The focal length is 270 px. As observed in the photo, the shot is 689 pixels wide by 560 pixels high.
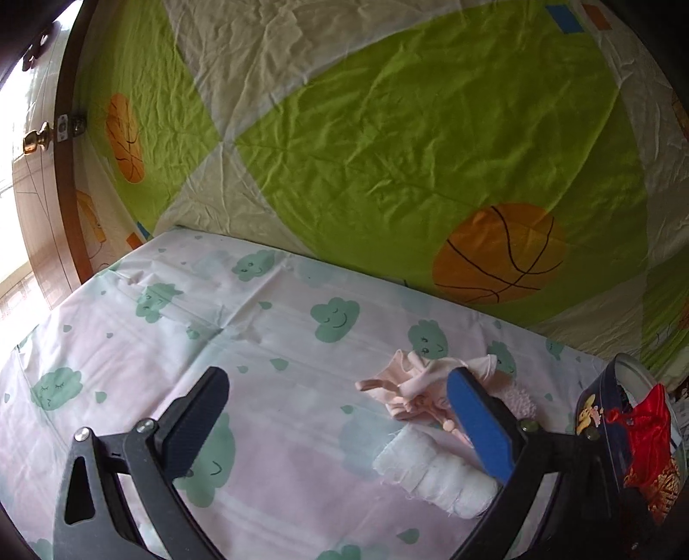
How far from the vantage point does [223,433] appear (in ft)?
0.468

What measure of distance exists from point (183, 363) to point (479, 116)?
315 millimetres

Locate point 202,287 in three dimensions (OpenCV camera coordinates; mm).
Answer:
(-143, -7, 255)

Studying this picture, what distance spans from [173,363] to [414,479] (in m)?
0.189

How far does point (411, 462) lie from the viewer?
0.405 feet

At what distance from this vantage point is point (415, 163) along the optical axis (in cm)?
20.3

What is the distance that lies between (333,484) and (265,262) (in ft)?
0.830

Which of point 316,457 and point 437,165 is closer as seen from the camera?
point 316,457

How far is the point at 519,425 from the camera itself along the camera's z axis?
0.063 m

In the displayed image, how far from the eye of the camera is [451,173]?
0.198 m

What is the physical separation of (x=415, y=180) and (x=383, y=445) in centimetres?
21.6

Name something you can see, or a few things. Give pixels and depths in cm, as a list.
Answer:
- cloud-print cloth (172,344): 18.9 cm
- green basketball sheet (409,150): 19.7 cm
- pink garment (413,383): 14.9 cm

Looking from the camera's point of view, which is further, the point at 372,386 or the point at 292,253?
the point at 292,253

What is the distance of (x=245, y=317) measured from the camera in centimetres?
23.4

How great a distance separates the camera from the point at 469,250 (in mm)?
240

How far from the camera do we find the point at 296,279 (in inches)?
11.71

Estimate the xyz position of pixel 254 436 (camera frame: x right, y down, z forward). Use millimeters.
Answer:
(-53, 92, 147)

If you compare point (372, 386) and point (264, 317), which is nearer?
point (372, 386)
